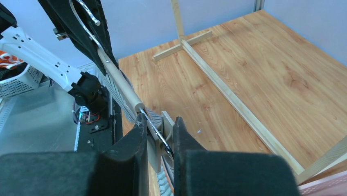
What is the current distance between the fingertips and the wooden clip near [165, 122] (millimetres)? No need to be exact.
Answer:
20mm
